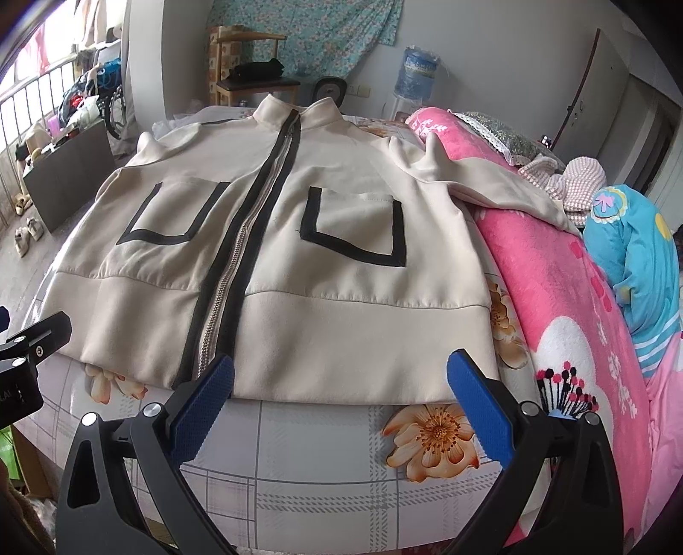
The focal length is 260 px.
**Estimate the distance between the camera and point (235, 273).**
Roughly 8.9 in.

**Depth of point (480, 179) from the viewer?**
Roughly 15.6 in from the viewpoint.

**How far away from the viewer does point (439, 433) sit?**
Maybe 6.7 in.

**Farther one, point (237, 176) or point (331, 126)?**
It's point (331, 126).

